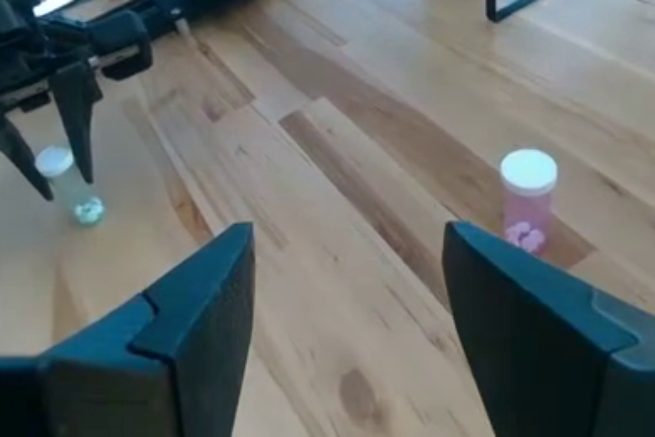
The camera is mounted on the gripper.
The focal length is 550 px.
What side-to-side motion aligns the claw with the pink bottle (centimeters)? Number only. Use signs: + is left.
-10.0
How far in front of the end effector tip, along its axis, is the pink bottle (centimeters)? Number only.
15.6
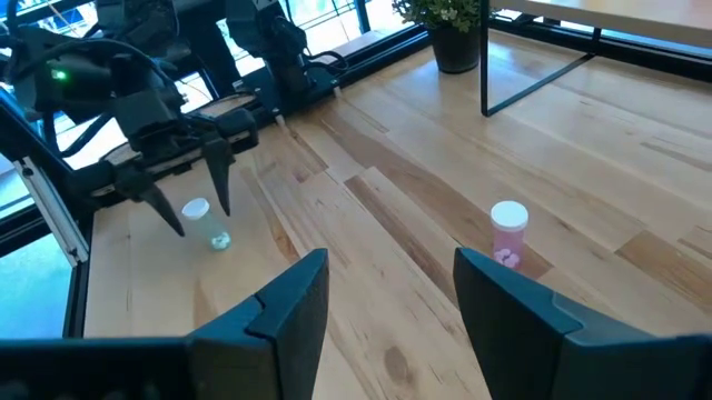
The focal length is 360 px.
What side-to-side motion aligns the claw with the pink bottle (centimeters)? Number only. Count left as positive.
-9.9
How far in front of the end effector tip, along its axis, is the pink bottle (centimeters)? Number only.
15.3
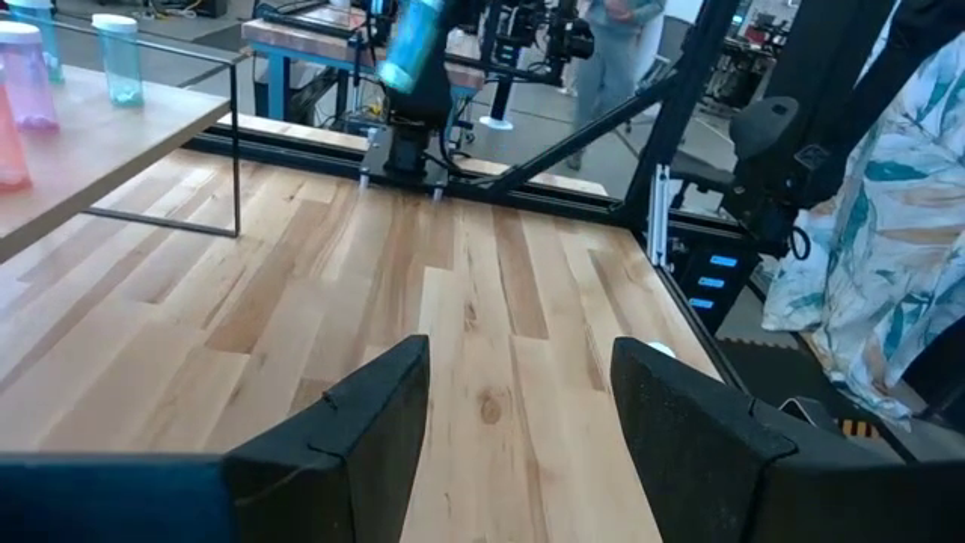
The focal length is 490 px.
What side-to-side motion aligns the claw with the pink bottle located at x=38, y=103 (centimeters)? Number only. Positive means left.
30.8
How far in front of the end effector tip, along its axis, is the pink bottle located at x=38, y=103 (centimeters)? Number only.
24.3
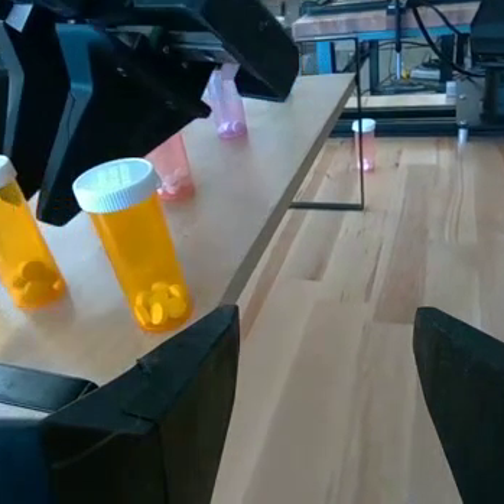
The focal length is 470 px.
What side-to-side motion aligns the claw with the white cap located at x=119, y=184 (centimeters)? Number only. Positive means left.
6.9
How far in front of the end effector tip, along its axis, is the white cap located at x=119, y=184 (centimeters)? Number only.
5.7
